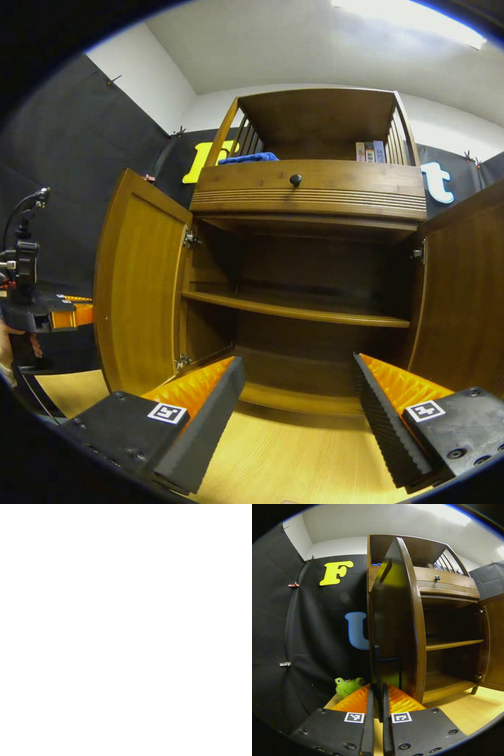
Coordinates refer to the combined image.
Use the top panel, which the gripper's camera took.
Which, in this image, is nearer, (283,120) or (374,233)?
(374,233)

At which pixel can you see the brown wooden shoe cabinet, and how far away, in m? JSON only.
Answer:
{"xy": [309, 189], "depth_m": 0.465}

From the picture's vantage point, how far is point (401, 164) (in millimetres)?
523

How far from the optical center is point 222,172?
0.569 metres

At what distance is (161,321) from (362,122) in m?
1.028

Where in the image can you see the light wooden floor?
(280,456)

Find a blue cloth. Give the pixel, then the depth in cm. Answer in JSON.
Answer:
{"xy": [248, 158], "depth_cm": 59.9}

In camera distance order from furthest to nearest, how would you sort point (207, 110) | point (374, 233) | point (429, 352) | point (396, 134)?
point (207, 110)
point (396, 134)
point (374, 233)
point (429, 352)

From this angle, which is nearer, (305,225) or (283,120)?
(305,225)

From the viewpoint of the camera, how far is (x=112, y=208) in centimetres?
32.9

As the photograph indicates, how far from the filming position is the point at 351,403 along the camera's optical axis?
0.402 m

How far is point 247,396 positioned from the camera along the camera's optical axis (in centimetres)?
47.1

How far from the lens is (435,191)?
0.802 metres

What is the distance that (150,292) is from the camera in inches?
17.02

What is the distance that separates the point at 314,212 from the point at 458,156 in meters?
1.273

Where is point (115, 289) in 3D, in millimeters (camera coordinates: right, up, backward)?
(-248, -71, -341)

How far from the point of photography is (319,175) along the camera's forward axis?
46.4cm

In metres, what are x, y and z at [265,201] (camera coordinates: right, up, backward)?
(0.027, 0.130, -0.496)

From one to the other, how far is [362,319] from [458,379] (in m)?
0.258

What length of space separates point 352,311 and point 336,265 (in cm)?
28.2
